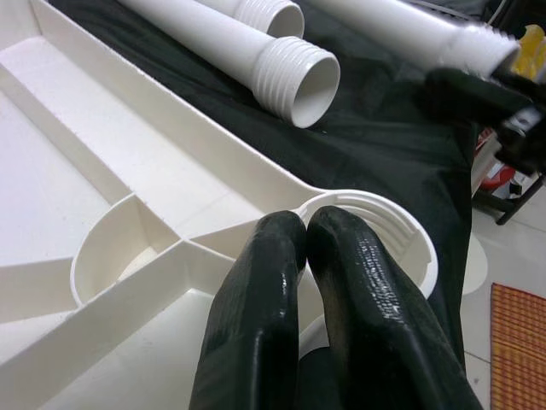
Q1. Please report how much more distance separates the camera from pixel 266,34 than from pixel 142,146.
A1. Approx. 1.4 inches.

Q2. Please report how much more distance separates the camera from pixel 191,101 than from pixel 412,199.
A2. Approx. 1.5 inches.

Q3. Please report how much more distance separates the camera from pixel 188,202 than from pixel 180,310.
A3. Approx. 1.5 inches.

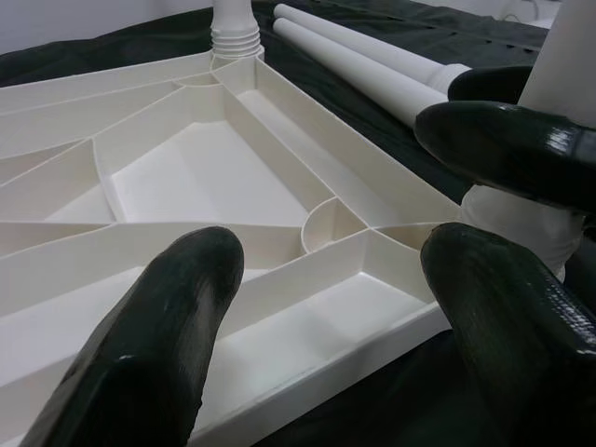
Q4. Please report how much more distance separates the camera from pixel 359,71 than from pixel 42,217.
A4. Approx. 5.5 inches.

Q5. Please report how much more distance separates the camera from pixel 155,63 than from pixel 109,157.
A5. Approx. 2.6 inches.

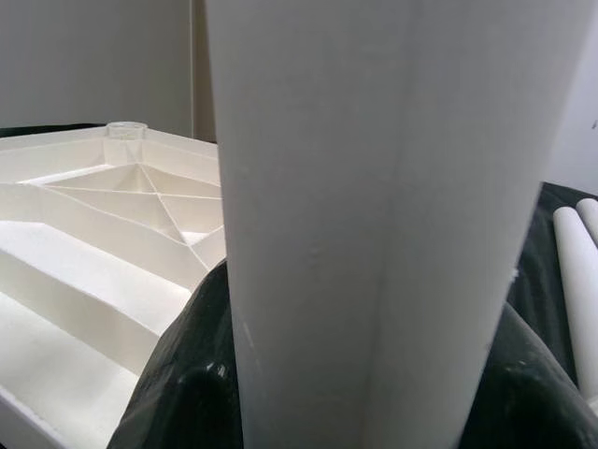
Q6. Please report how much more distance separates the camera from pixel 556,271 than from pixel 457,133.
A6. Approx. 10.6 inches.

